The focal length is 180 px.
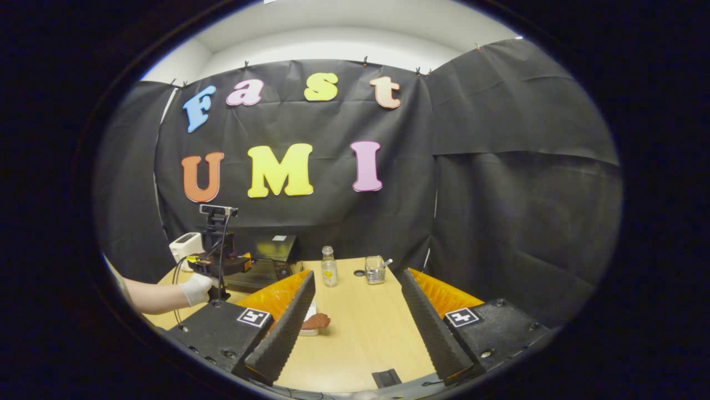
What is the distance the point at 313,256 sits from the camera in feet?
3.007

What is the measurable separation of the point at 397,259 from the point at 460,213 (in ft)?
1.613

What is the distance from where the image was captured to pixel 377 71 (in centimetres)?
81.5

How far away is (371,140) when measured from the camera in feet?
2.888

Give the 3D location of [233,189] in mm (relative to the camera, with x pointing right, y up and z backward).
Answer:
(-639, 91, -762)

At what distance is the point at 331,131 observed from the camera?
84.1cm

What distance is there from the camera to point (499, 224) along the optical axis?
0.567 metres

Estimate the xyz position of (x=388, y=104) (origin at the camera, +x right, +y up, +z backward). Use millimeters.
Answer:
(187, 661, -858)

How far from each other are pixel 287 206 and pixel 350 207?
12.83 inches

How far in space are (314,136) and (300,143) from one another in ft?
0.269

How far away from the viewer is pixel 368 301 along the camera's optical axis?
0.535 m

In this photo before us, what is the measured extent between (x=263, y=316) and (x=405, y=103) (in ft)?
3.773

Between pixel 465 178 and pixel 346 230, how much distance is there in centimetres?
69.0

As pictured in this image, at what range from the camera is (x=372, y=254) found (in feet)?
3.236

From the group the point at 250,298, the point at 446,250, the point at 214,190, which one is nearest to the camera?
the point at 250,298

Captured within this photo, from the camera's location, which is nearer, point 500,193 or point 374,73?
point 500,193

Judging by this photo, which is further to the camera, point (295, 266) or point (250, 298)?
point (295, 266)

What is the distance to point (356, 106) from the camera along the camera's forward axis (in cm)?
83.8

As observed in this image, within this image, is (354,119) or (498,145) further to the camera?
(354,119)

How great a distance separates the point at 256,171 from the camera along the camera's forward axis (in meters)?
0.792

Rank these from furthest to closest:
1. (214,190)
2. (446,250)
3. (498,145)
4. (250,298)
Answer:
(446,250) > (214,190) > (498,145) > (250,298)

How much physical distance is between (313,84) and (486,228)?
1224 mm

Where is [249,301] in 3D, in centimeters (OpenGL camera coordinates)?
(-6.9, -7.0, -8.3)
